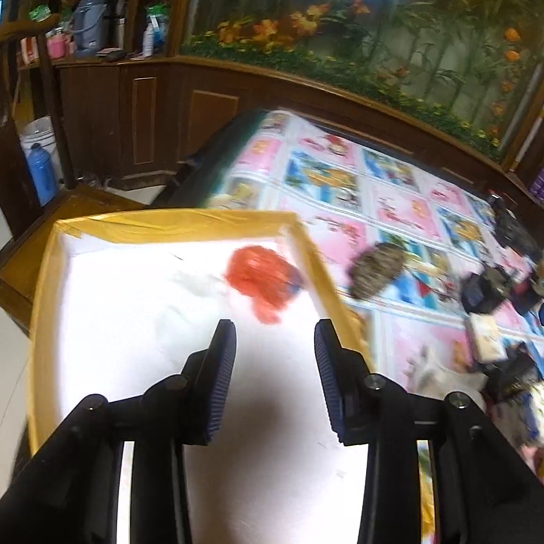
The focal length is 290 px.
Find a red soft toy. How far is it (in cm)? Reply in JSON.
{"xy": [262, 278], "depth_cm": 23.6}
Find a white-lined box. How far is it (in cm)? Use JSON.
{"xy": [165, 227], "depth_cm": 24.2}
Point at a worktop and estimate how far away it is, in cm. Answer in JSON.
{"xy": [397, 203], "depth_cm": 46.4}
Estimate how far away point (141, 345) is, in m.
0.193
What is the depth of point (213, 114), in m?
1.243
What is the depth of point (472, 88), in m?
1.016
